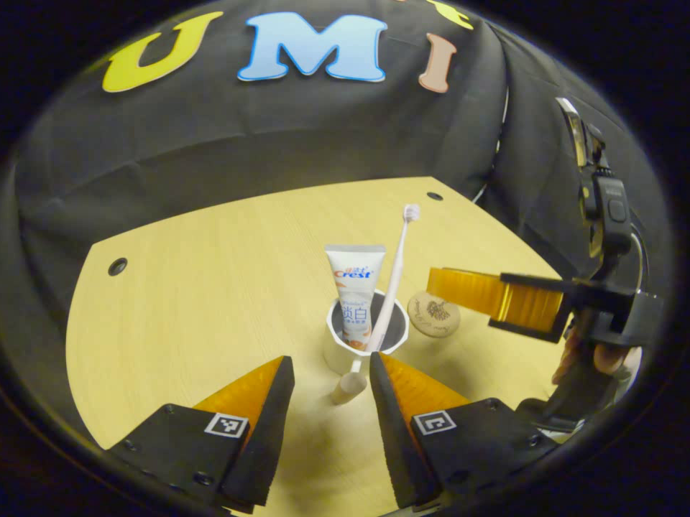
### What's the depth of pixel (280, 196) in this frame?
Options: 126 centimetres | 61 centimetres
61 centimetres

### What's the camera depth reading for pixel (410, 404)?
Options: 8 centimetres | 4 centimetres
8 centimetres

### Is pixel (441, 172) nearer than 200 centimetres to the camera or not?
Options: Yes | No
Yes

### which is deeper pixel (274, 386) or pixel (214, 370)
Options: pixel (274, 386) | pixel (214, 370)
pixel (214, 370)

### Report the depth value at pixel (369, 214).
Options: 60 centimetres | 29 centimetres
60 centimetres

